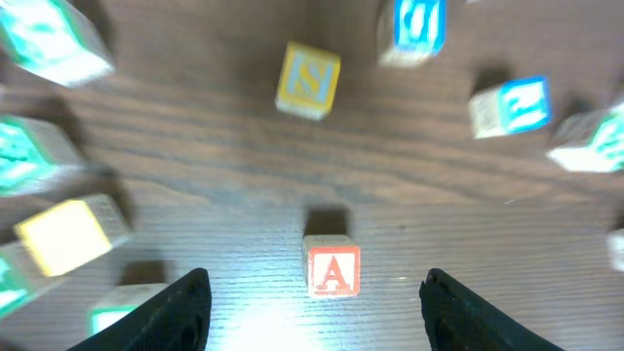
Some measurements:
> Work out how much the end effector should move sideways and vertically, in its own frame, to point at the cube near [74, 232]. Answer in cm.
left: 11.9 and down: 2.2
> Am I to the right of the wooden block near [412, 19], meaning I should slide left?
No.
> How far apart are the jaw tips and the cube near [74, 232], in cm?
13.4
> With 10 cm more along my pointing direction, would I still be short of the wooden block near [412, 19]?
Yes.
